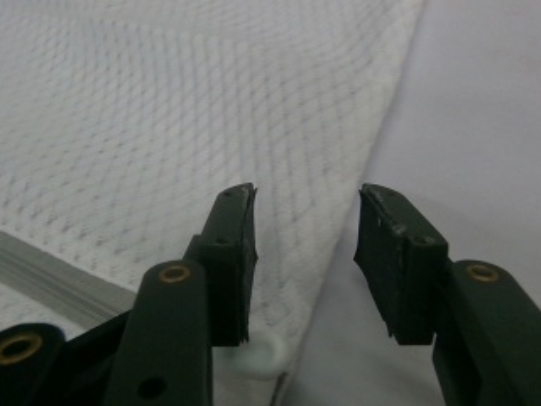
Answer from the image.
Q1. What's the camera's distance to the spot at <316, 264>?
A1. 118 mm

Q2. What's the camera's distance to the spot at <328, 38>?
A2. 161 mm

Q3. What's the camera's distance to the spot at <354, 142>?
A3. 135 mm

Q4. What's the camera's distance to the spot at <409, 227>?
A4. 76 mm

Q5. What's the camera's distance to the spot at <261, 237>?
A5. 114 mm

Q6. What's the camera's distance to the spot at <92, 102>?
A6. 178 mm

